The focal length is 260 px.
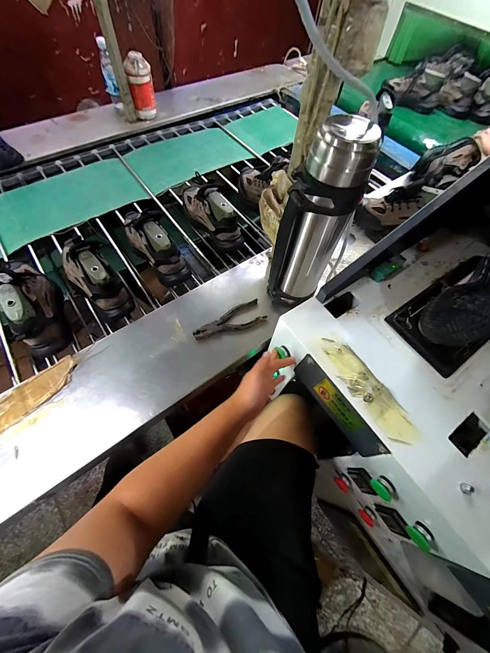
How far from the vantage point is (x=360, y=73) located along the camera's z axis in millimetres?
401

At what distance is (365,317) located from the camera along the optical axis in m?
0.537

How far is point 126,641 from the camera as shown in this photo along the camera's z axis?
7.48 inches

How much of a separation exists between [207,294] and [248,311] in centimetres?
12.5

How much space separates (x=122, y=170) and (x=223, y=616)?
134.7cm

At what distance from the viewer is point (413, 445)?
1.399ft

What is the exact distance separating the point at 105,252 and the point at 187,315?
0.669m

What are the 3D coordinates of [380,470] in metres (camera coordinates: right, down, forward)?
(0.252, 0.268, 0.481)

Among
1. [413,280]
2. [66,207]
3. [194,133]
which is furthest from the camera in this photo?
[194,133]

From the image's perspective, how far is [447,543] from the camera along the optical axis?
1.397 ft

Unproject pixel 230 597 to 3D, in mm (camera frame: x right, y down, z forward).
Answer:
(-16, 296, 283)

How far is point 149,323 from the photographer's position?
2.182ft

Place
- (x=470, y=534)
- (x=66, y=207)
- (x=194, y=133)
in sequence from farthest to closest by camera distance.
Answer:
1. (x=194, y=133)
2. (x=66, y=207)
3. (x=470, y=534)

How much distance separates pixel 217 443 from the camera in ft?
1.350

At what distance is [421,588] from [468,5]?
110.23 inches

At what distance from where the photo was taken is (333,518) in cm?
111.4

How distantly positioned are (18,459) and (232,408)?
449 millimetres

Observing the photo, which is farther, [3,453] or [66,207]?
[66,207]

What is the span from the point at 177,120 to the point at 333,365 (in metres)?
1.399

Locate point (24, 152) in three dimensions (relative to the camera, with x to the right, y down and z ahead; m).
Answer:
(-0.831, -0.657, 0.978)

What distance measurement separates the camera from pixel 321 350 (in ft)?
1.620

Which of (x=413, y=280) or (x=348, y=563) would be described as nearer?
(x=413, y=280)

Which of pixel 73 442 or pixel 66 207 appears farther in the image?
pixel 66 207
